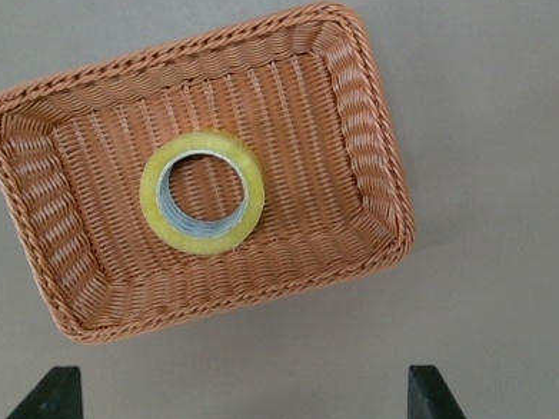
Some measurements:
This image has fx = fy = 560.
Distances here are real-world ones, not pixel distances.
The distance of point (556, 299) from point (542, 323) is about 3 cm.
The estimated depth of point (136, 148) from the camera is 53 cm.
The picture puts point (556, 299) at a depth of 58 cm.
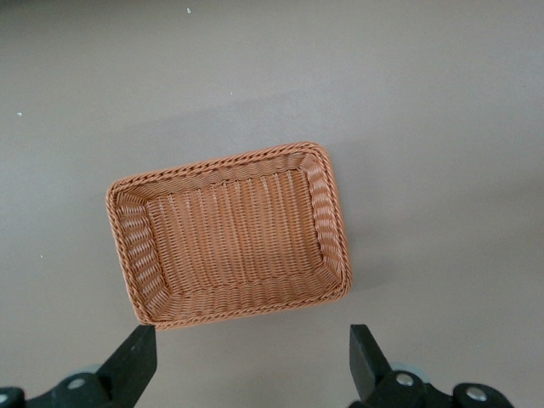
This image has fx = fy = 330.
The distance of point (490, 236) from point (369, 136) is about 26 cm.
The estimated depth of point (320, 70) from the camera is 52 cm.
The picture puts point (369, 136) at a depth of 53 cm.
